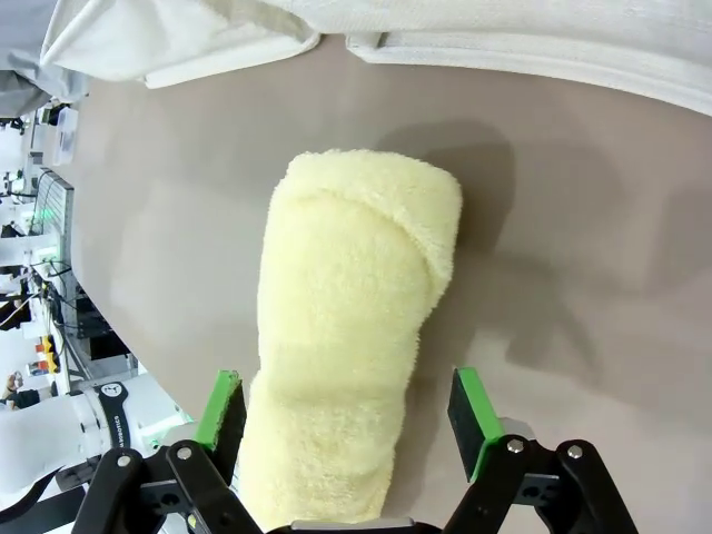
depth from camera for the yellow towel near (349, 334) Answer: Relative to the camera, the yellow towel near (349, 334) sits at a depth of 149 mm.
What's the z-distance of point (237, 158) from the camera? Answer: Seen from the camera, point (237, 158) lies at a depth of 276 mm.
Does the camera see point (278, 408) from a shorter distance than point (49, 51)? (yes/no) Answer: yes
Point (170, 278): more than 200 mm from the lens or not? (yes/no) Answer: yes
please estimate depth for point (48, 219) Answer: The camera is separated from point (48, 219) by 1456 mm.
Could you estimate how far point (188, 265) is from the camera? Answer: Measured from the camera, point (188, 265) is 328 mm away.
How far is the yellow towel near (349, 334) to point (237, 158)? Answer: The actual distance between the yellow towel near (349, 334) and point (237, 158) is close to 186 mm.
